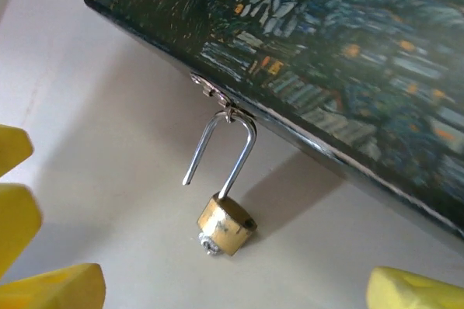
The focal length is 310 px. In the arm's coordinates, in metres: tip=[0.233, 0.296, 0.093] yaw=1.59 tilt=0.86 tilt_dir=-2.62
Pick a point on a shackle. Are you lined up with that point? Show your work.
Shackle: pixel (239, 162)
Where the gripper would land if it went straight down: (308, 269)
Error right in the image ~ -0.023 m
Error up in the image ~ 0.053 m
Image right, in the arm's axes = (cos(yaw), sin(yaw)) = (cos(1.59), sin(1.59)) = (-0.019, 1.000)
Image up, in the arm's axes = (-sin(yaw), cos(yaw)) = (-1.000, -0.019)
Move = error right * image right + error up * image up = -0.023 * (-0.019, 1.000) + 0.053 * (-1.000, -0.019) = (-0.053, -0.024) m
New position = tip + move = (0.233, 0.296) + (-0.053, -0.024) = (0.180, 0.272) m
Distance to move = sqrt((-0.053)**2 + (-0.024)**2) = 0.058 m
Lined up (within 0.02 m)? 0.058 >= 0.02, so no
